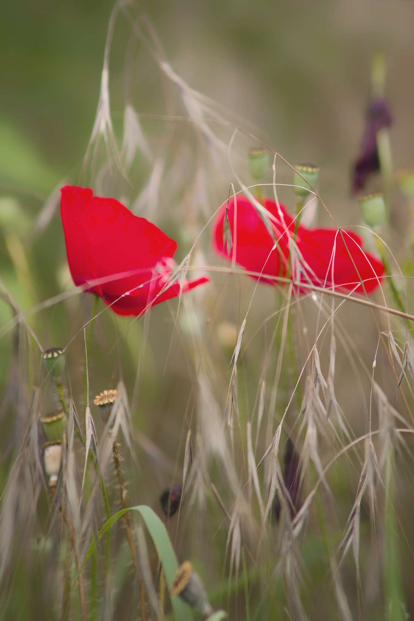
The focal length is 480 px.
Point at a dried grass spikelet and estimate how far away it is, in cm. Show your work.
Position in the image: (215, 433)
Endpoints: (200, 373), (236, 496)
Apparent size = √((236 - 200)² + (496 - 373)²) = 128 px
True size ≈ 4.4 cm
Distance from the camera = focal length · true size / apparent size = 480 · 4.4 / 128 = 16.5 cm
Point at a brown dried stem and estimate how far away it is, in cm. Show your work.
Position in the image: (125, 501)
Endpoints: (115, 440), (137, 572)
Apparent size = √((137 - 115)² + (572 - 440)²) = 134 px
True size ≈ 5.0 cm
Distance from the camera = focal length · true size / apparent size = 480 · 5.0 / 134 = 17.9 cm
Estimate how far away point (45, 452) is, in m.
0.191
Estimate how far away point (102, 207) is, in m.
0.179
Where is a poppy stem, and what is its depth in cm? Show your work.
Position in the image: (88, 345)
Endpoints: (85, 406), (95, 294)
Apparent size = √((95 - 85)² + (406 - 294)²) = 112 px
True size ≈ 4.5 cm
Distance from the camera = focal length · true size / apparent size = 480 · 4.5 / 112 = 19.3 cm
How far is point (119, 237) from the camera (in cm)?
18.3
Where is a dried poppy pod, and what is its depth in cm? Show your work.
Position in the image: (191, 589)
Endpoints: (178, 567), (207, 616)
Apparent size = √((207 - 178)² + (616 - 567)²) = 57 px
True size ≈ 1.6 cm
Distance from the camera = focal length · true size / apparent size = 480 · 1.6 / 57 = 13.5 cm
